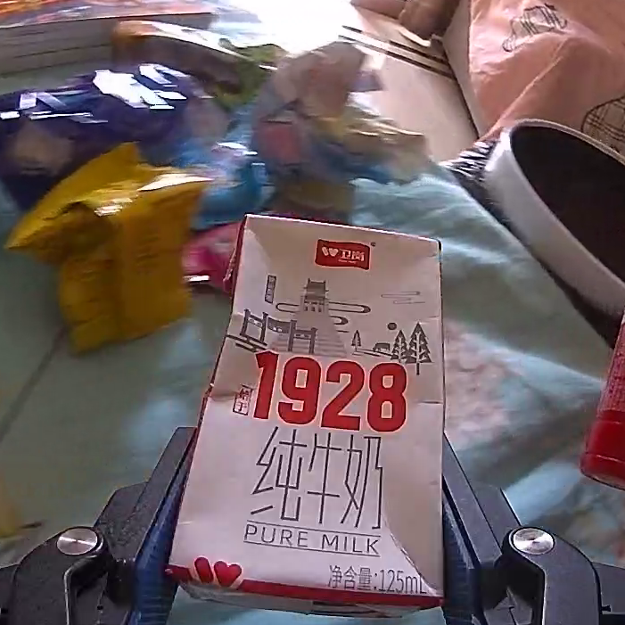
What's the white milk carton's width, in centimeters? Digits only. 4
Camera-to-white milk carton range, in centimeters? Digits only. 9
